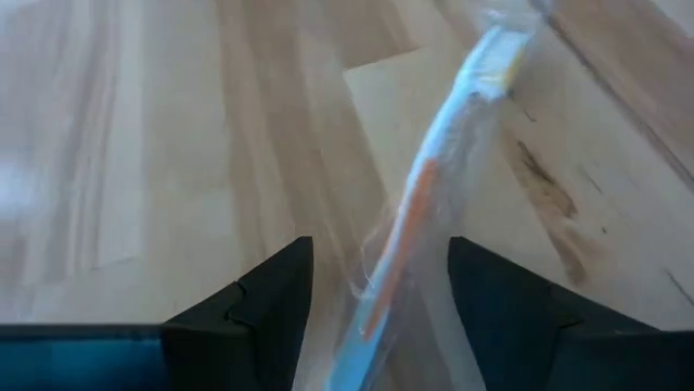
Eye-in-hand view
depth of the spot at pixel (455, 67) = 12.9 cm
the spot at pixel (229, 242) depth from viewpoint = 11.2 cm
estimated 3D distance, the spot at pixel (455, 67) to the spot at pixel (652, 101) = 6.4 cm
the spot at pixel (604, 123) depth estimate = 11.2 cm
